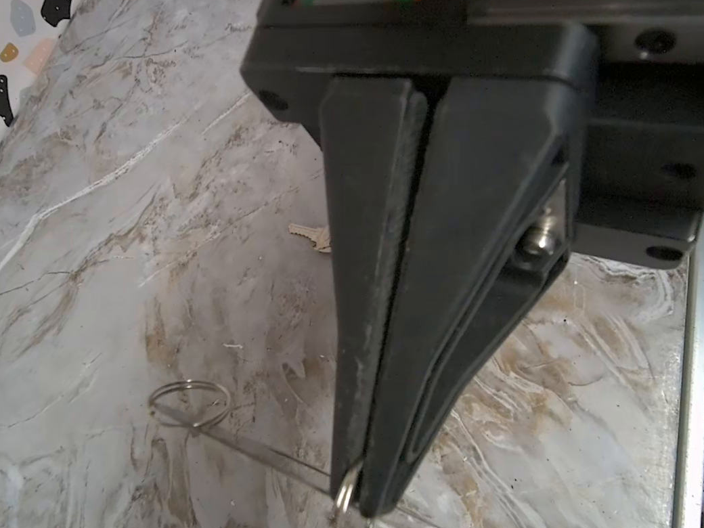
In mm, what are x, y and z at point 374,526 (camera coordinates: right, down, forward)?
(14, 159, 281)

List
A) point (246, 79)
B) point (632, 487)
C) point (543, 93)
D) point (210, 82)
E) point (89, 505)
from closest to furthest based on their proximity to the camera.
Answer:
point (543, 93) → point (246, 79) → point (632, 487) → point (89, 505) → point (210, 82)

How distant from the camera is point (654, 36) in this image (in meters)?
0.081

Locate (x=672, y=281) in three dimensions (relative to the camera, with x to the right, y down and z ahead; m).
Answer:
(0.212, 0.012, 0.300)

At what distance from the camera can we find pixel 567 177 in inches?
3.43

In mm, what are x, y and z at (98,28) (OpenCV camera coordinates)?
(-319, -275, 600)

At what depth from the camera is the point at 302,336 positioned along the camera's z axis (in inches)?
13.81

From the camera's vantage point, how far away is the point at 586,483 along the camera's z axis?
0.263 metres

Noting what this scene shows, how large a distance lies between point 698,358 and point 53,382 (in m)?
0.492

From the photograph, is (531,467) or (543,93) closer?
(543,93)

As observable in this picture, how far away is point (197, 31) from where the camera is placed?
54.3 cm

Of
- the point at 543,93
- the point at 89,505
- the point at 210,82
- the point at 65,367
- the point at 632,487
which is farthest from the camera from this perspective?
the point at 210,82

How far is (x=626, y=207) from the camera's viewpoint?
4.35 inches

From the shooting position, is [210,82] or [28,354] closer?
[28,354]

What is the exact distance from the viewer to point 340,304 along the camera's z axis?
0.093 metres

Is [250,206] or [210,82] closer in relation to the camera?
[250,206]

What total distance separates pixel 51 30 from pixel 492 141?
2.477 feet

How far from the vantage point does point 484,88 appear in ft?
0.267

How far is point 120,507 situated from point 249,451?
0.355ft

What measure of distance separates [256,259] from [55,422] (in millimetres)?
211

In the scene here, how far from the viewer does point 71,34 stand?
612mm

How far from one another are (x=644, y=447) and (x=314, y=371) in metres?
0.218

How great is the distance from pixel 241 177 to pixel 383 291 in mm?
372
